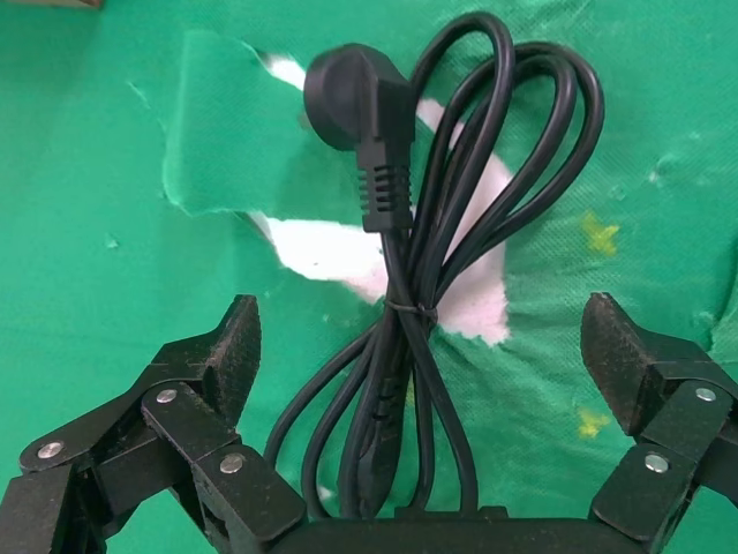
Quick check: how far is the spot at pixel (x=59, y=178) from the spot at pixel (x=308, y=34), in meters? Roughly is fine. Around 0.15 meters.
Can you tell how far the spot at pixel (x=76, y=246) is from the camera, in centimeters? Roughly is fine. Around 26 centimeters.
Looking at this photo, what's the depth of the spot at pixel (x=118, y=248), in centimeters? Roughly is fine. Around 25 centimeters.
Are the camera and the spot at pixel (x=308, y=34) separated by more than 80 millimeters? Yes.
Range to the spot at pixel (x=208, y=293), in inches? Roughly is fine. Around 9 inches.
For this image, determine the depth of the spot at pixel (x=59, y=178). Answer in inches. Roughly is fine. Around 10 inches.
